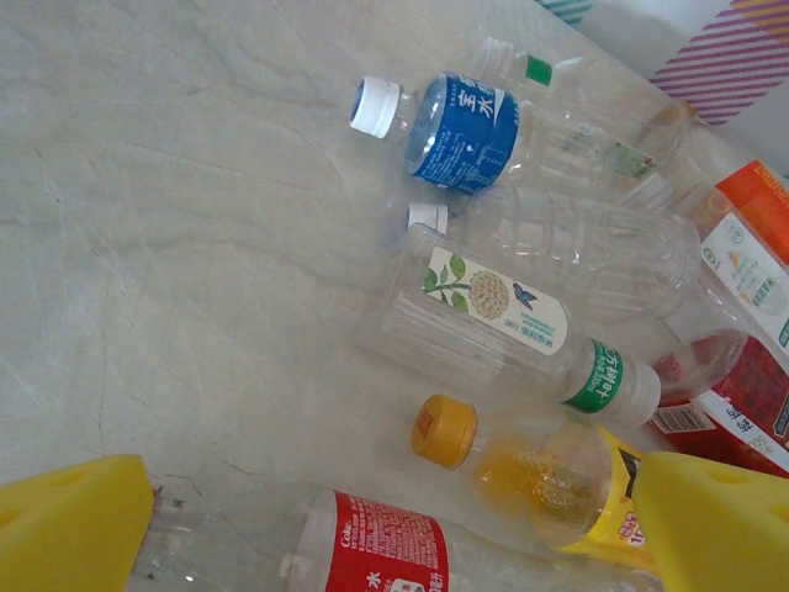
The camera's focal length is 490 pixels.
Decreasing the gripper's distance from the orange cap at (x=445, y=426) requires a lateral move to the right.
On the horizontal axis of the image, the gripper is positioned relative to the red pack on the left.
